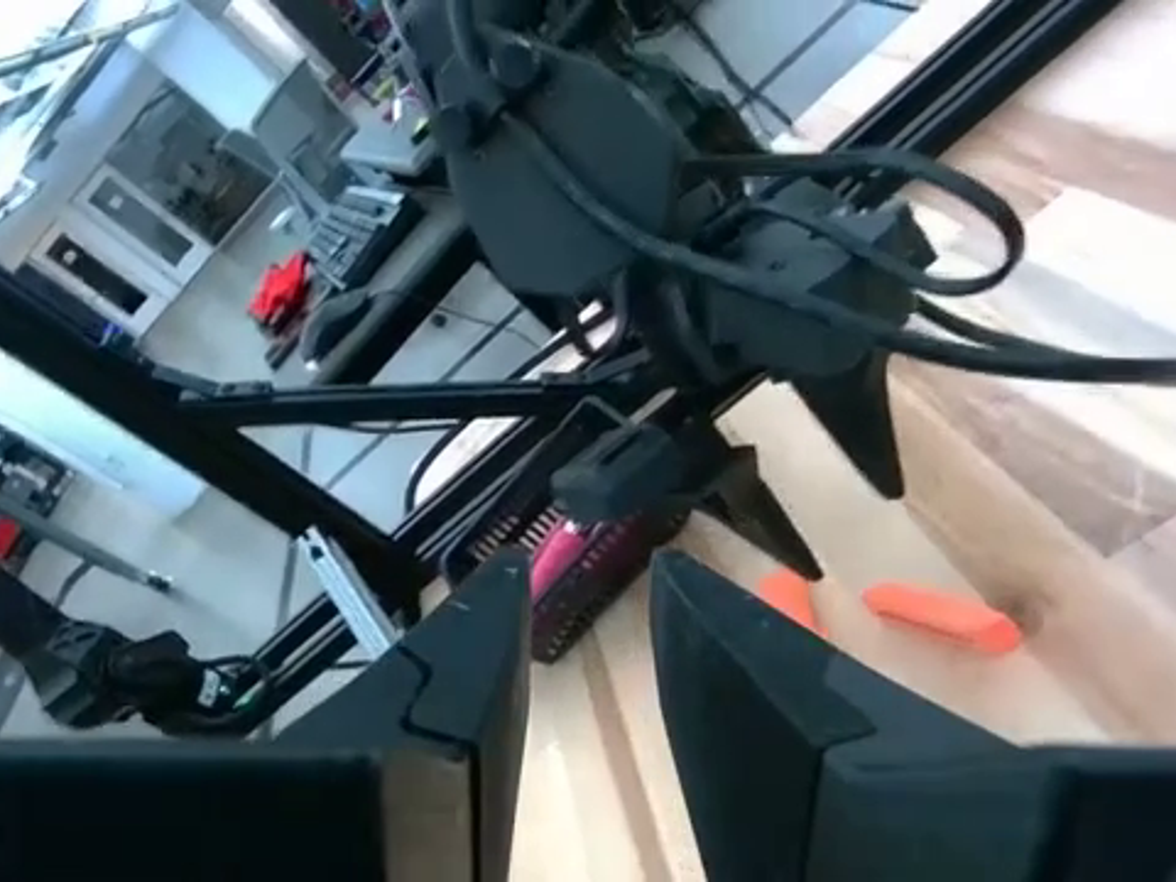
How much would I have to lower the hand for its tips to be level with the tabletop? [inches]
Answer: 10 inches
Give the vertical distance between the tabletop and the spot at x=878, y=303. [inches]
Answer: 6 inches
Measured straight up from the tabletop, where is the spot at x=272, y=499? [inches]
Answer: 5 inches
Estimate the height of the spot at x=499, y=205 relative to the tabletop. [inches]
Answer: 10 inches
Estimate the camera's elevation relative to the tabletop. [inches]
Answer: 13 inches
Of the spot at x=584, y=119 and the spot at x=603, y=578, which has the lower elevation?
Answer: the spot at x=603, y=578
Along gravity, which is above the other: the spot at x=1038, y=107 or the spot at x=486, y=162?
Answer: the spot at x=486, y=162
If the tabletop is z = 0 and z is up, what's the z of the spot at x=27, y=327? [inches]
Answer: 13 inches
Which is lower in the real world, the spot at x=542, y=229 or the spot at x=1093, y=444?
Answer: the spot at x=1093, y=444
